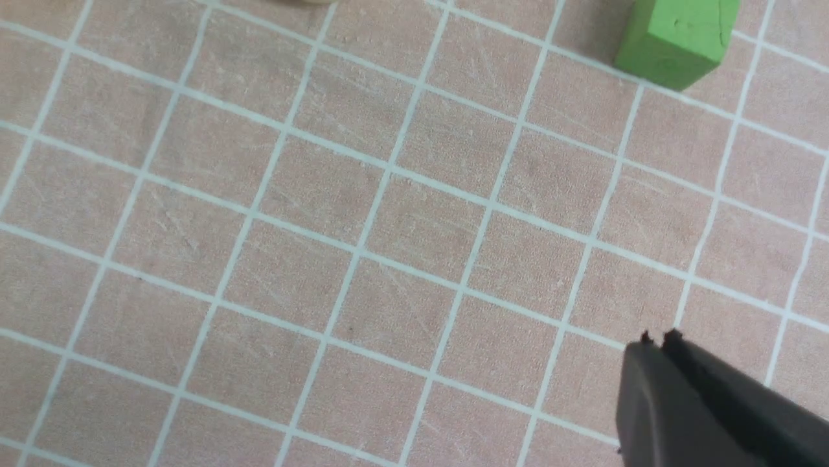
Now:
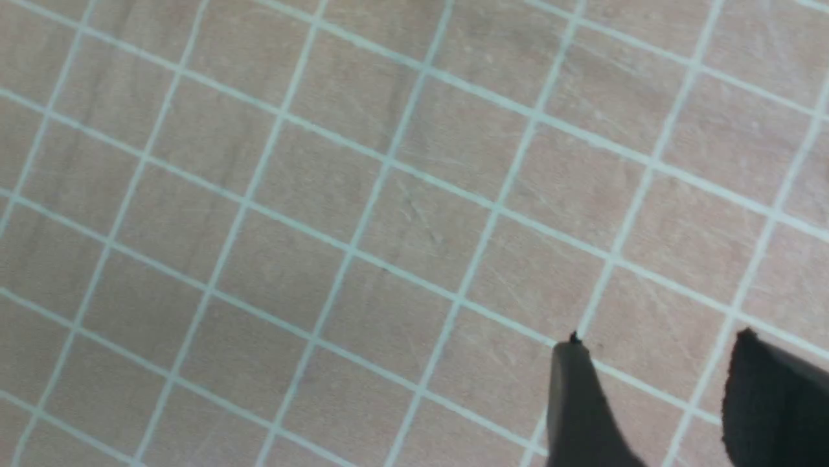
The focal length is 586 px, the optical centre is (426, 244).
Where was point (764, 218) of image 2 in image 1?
[483, 208]
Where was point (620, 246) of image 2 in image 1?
[364, 240]
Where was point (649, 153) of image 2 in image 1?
[386, 159]
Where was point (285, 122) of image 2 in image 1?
[36, 142]
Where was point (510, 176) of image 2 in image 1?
[263, 183]
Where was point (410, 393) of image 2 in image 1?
[170, 396]
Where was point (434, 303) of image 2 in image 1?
[191, 306]
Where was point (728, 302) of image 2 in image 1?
[457, 280]
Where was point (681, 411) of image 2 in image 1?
[423, 379]
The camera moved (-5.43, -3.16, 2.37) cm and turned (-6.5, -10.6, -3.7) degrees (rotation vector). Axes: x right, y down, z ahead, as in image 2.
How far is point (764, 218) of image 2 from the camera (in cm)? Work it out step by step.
Match in image 1: (483, 208)
Lens distortion: small
With the camera's turn undone = (483, 208) rotated by (6.5, 10.6, 3.7) degrees = (602, 145)
Disparity in x = 602 - 764 = -162 px
Pixels from centre = 602 - 426 = 176 px
Depth = (focal length · move right - pixels from centre · move ahead) / disparity = (586 · (-5.43) - 176 · 2.37) / (-162) = (-3181.98 - 417.12) / (-162) = -3599.1 / (-162) = 22.2 cm
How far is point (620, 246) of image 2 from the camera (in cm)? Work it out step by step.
Match in image 1: (364, 240)
Lens distortion: small
With the camera's turn undone = (364, 240) rotated by (6.5, 10.6, 3.7) degrees = (475, 173)
Disparity in x = 475 - 620 = -145 px
Pixels from centre = 475 - 426 = 49 px
Depth = (focal length · move right - pixels from centre · move ahead) / disparity = (586 · (-5.43) - 49 · 2.37) / (-145) = (-3181.98 - 116.13) / (-145) = -3298.11 / (-145) = 22.7 cm
